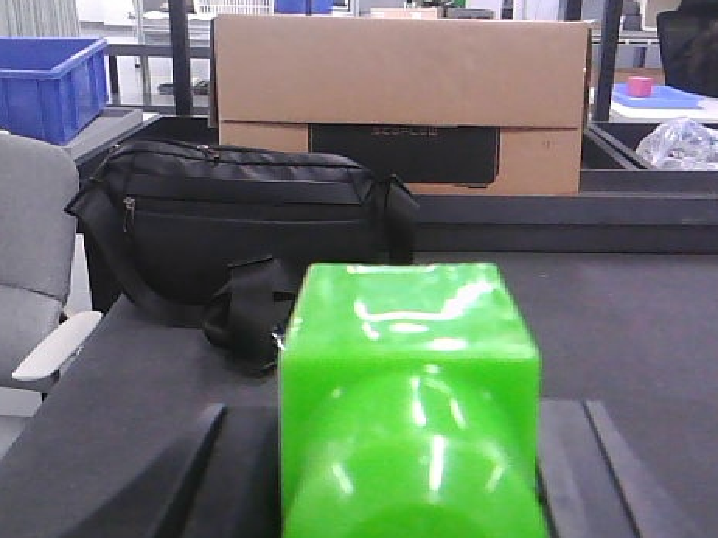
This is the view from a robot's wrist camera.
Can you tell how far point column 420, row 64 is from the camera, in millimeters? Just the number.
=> 910
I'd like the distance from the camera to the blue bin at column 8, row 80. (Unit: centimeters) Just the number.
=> 143.8
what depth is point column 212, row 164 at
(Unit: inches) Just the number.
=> 31.8
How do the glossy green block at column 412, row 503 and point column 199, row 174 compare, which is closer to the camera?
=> glossy green block at column 412, row 503
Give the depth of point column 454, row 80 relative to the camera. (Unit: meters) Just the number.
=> 0.916
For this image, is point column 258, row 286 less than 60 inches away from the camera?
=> yes
